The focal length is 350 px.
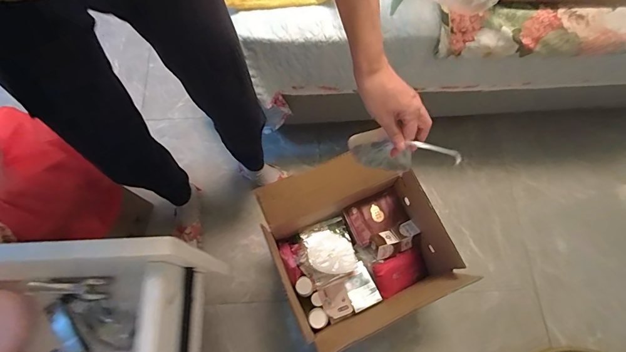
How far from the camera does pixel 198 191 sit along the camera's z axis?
3.566 feet

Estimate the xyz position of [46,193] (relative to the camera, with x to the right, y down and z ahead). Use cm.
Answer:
(-55.2, 3.7, 72.6)

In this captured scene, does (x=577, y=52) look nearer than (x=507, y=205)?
Yes

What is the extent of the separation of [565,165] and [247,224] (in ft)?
3.297

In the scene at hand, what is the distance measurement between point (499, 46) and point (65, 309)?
0.858 m

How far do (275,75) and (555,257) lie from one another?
95.3 cm

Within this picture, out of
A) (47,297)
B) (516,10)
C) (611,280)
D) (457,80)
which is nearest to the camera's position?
(47,297)

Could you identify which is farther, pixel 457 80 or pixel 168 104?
pixel 168 104

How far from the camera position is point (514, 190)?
1097 mm

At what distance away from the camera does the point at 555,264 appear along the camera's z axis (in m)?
1.021

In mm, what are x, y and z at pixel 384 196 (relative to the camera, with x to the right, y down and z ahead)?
(193, 55, 941)

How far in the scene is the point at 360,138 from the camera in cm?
51.5

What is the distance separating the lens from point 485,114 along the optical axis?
1145mm

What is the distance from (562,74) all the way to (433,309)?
2.339 feet

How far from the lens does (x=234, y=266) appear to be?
1.035 metres

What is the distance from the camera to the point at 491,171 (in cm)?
112.2

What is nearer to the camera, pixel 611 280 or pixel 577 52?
pixel 577 52

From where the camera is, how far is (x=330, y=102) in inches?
36.69

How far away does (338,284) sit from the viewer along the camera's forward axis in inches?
35.19

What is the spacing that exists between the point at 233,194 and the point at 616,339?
3.760 feet

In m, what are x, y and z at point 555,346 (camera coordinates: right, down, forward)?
(0.650, 0.457, 0.937)

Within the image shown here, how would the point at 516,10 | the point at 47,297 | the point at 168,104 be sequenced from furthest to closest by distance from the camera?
the point at 168,104
the point at 516,10
the point at 47,297

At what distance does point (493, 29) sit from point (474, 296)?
726mm
